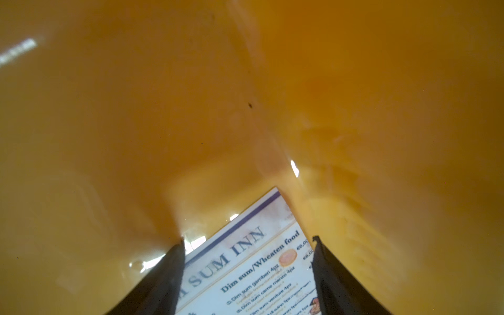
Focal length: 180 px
gripper to the white DIM SUM INN menu at pixel (249, 273) move?? left right up down fwd back
(in mm)
Right by 1 millimetre, down by 29 millimetres, forward by 8 millimetres

